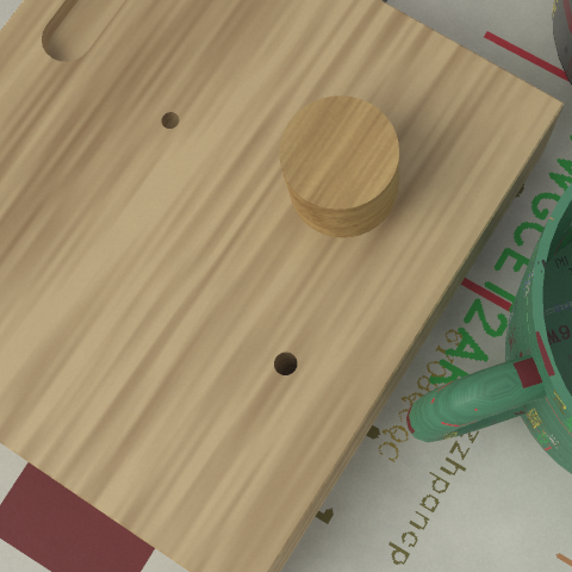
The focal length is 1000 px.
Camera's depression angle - 76°
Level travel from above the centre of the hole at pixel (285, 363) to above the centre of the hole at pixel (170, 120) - 7.0 centimeters
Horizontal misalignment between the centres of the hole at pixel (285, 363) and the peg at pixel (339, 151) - 4.7 centimeters
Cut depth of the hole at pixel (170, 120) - 0.5 centimeters
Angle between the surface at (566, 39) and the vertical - 0°
